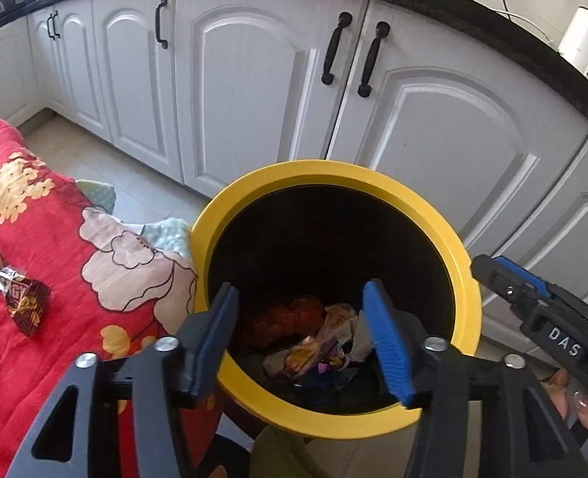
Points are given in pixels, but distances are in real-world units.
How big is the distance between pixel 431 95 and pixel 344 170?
0.201 m

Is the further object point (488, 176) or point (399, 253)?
point (488, 176)

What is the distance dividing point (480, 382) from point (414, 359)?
23 millimetres

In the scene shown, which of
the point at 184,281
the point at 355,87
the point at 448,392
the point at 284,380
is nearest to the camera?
the point at 448,392

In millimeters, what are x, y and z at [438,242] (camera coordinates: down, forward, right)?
(5, 280, 155)

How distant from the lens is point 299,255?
1.256 ft

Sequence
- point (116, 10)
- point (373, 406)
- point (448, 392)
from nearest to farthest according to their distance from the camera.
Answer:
1. point (448, 392)
2. point (373, 406)
3. point (116, 10)

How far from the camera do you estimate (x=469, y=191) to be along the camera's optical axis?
1.369ft

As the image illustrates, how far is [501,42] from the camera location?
22.5 cm

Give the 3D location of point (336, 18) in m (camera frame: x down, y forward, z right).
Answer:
(-0.324, 0.325, 0.062)

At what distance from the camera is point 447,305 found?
0.255m

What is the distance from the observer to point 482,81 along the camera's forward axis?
11.33 inches

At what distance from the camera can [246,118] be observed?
1.766ft

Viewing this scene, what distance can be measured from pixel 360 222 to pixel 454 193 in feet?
0.752

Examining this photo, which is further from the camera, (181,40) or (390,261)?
(181,40)

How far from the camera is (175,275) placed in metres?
0.159

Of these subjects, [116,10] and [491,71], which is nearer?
[491,71]

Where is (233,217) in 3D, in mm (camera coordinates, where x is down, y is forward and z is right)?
(-20, 262, -57)

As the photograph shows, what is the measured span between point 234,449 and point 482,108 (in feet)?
1.726

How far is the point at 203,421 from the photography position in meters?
0.161

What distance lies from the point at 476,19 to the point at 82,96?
1.231m

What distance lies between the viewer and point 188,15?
40.6 cm

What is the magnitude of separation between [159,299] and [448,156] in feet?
1.455
